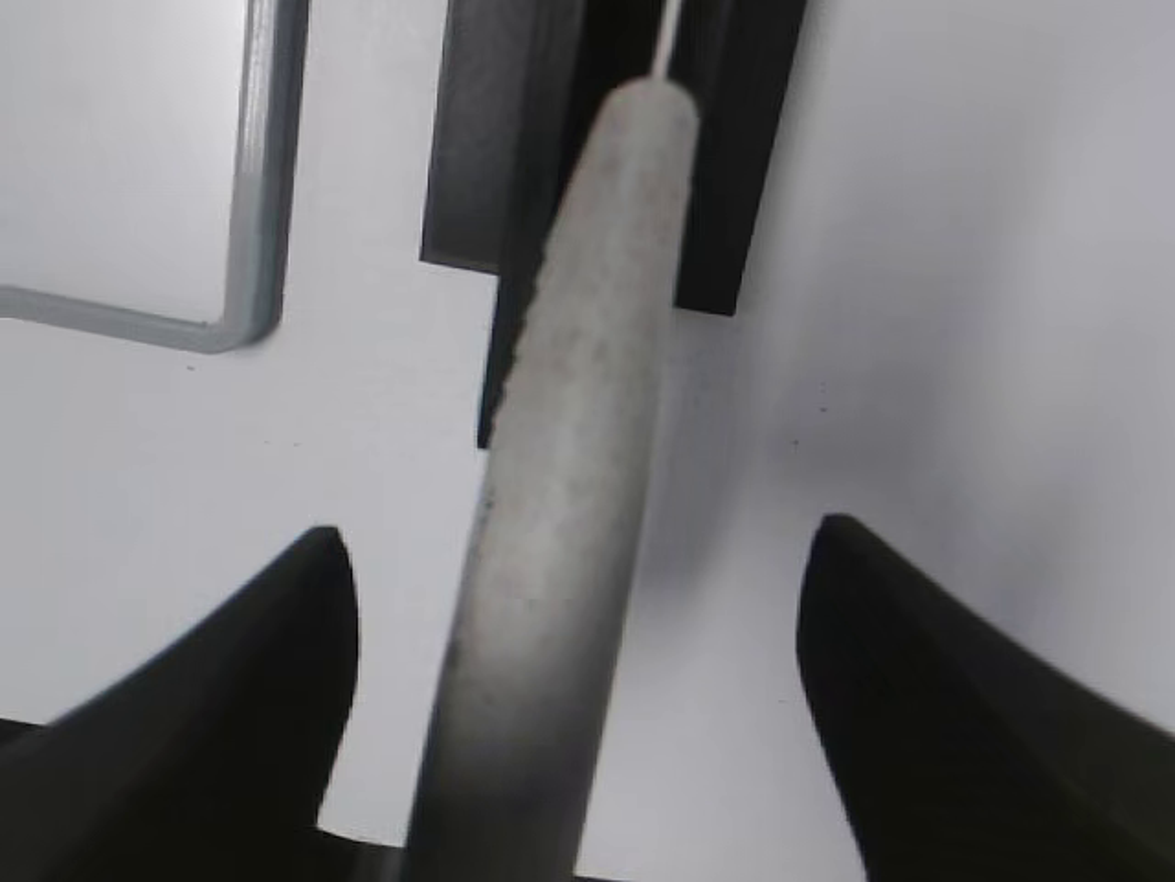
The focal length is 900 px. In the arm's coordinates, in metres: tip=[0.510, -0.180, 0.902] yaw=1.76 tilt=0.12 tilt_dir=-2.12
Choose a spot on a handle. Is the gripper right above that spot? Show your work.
Handle: at (588, 368)
Where the gripper would land: (581, 596)
Error right in the picture ≈ 0.002 m
Error up in the picture ≈ 0.039 m
Picture right, in the arm's axes = (cos(yaw), sin(yaw)) = (cos(1.76), sin(1.76)) = (-0.188, 0.982)
Picture up, in the arm's axes = (-sin(yaw), cos(yaw)) = (-0.982, -0.188)
Move = error right × picture right + error up × picture up = 0.002 × (-0.188, 0.982) + 0.039 × (-0.982, -0.188) = (-0.039, -0.005) m
New position = tip + move = (0.510, -0.180) + (-0.039, -0.005) = (0.471, -0.185) m
Distance to move = √((-0.039)² + (-0.005)²) = 0.039 m
Lined up (within 0.02 m)? 0.039 ≥ 0.02, so no
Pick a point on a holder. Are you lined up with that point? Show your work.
Holder: at (496, 127)
Where the gripper would land: (581, 596)
Error right in the picture ≈ -0.027 m
Error up in the picture ≈ 0.055 m
Picture right, in the arm's axes = (cos(yaw), sin(yaw)) = (cos(1.76), sin(1.76)) = (-0.188, 0.982)
Picture up, in the arm's axes = (-sin(yaw), cos(yaw)) = (-0.982, -0.188)
Move = error right × picture right + error up × picture up = -0.027 × (-0.188, 0.982) + 0.055 × (-0.982, -0.188) = (-0.049, -0.037) m
New position = tip + move = (0.510, -0.180) + (-0.049, -0.037) = (0.461, -0.217) m
Distance to move = √((-0.049)² + (-0.037)²) = 0.061 m
Lined up (within 0.02 m)? 0.061 ≥ 0.02, so no
